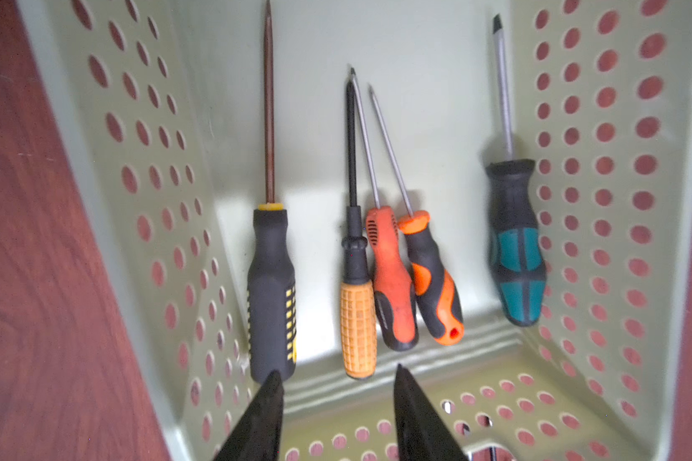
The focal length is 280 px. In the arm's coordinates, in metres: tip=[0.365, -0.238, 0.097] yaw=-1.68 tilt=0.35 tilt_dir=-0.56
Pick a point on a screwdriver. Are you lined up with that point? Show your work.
Screwdriver: at (271, 292)
Spot straight below the gripper: (318, 286)
Offset right in the image ≈ -0.027 m
Offset up in the image ≈ 0.006 m, ignoring height (the point only appears below the landing spot because of the viewpoint)
Image right, in the arm's axes = (cos(yaw), sin(yaw)) = (cos(-1.68), sin(-1.68)) = (-0.109, -0.994)
Image up, in the arm's axes = (-sin(yaw), cos(yaw)) = (0.994, -0.109)
Move = offset right × image right + offset up × image up = -0.027 × (-0.109, -0.994) + 0.006 × (0.994, -0.109) = (0.009, 0.026) m
Goal = tip + move = (0.365, -0.238) + (0.009, 0.026) = (0.374, -0.212) m
Distance to move = √(0.009² + 0.026²) = 0.028 m
Lined up (within 0.02 m)? 0.028 ≥ 0.02, so no
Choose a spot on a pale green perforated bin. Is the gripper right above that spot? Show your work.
Pale green perforated bin: at (423, 48)
Spot straight below the gripper: (318, 286)
Offset right in the image ≈ 0.059 m
Offset up in the image ≈ 0.128 m
Image right, in the arm's axes = (cos(yaw), sin(yaw)) = (cos(-1.68), sin(-1.68)) = (-0.109, -0.994)
Image up, in the arm's axes = (-sin(yaw), cos(yaw)) = (0.994, -0.109)
Move = offset right × image right + offset up × image up = 0.059 × (-0.109, -0.994) + 0.128 × (0.994, -0.109) = (0.121, -0.073) m
Goal = tip + move = (0.365, -0.238) + (0.121, -0.073) = (0.486, -0.311) m
Distance to move = √(0.121² + (-0.073)²) = 0.141 m
Lined up (within 0.02 m)? 0.141 ≥ 0.02, so no
